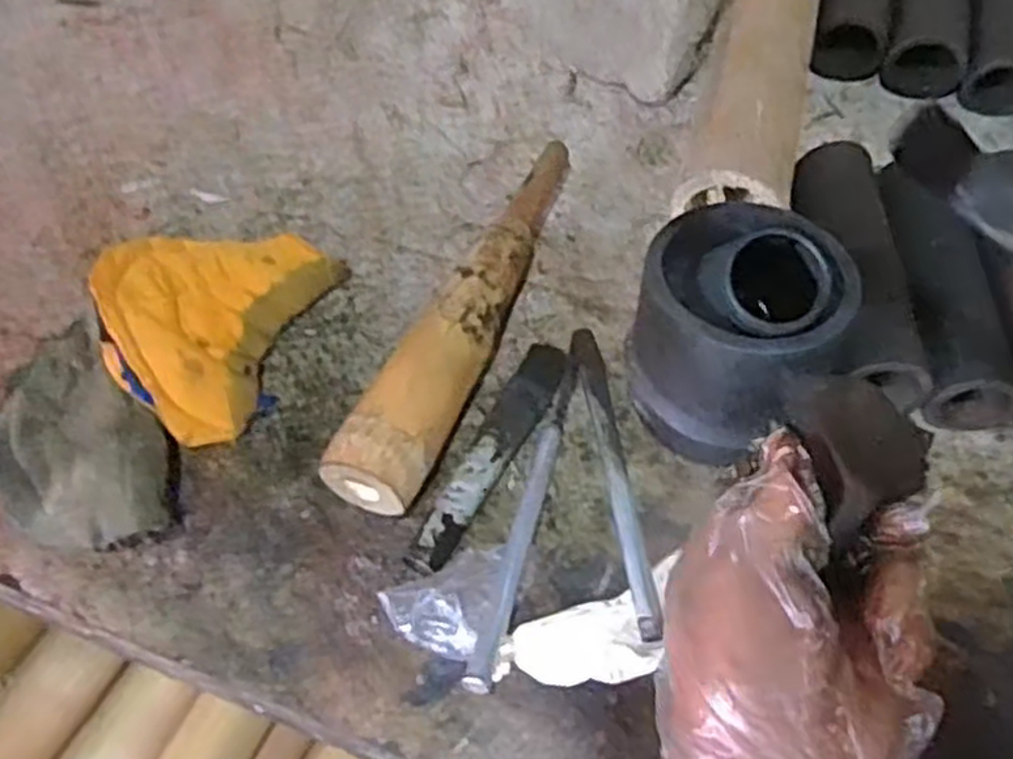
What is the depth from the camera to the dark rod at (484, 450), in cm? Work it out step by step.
Opposite edges: (555, 347), (422, 573)
Actual size parallel to the image plane ≈ 14.6 cm
Apparent size = √((555 - 422)² + (573 - 347)²) = 262 px
Focal length ≈ 890 px
Depth = focal length · actual size / apparent size = 890 · 14.6 / 262 = 49.6 cm
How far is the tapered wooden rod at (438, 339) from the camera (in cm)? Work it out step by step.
Opposite edges: (565, 149), (351, 506)
Actual size parallel to the image plane ≈ 24.7 cm
Apparent size = √((565 - 351)² + (506 - 149)²) = 416 px
Depth = focal length · actual size / apparent size = 890 · 24.7 / 416 = 52.8 cm
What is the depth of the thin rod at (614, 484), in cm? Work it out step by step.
Opposite edges: (580, 329), (657, 640)
Actual size parallel to the image plane ≈ 17.4 cm
Apparent size = √((657 - 580)² + (640 - 329)²) = 320 px
Depth = focal length · actual size / apparent size = 890 · 17.4 / 320 = 48.4 cm
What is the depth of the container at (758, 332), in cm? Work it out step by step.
Opposite edges: (727, 201), (727, 465)
Actual size parallel to the image plane ≈ 13.8 cm
Apparent size = 465 - 201 = 264 px
Depth = focal length · actual size / apparent size = 890 · 13.8 / 264 = 46.5 cm
